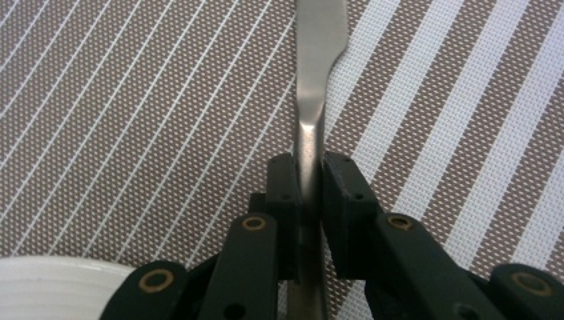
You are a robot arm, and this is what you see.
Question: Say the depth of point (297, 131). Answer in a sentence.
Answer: The distance from the camera to point (297, 131) is 9.5 cm.

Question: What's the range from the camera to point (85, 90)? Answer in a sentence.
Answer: Judging by eye, point (85, 90) is 12.2 cm from the camera.

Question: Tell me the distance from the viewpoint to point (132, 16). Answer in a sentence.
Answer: Point (132, 16) lies at roughly 12.5 cm from the camera.

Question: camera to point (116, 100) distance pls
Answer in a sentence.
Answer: Judging by eye, point (116, 100) is 12.0 cm from the camera.

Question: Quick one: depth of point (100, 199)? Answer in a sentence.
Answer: Seen from the camera, point (100, 199) lies at a depth of 11.5 cm.

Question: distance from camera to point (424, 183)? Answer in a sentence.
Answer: Point (424, 183) lies at roughly 10.9 cm from the camera.

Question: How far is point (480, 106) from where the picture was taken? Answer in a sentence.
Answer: From the lens, point (480, 106) is about 11.1 cm away.

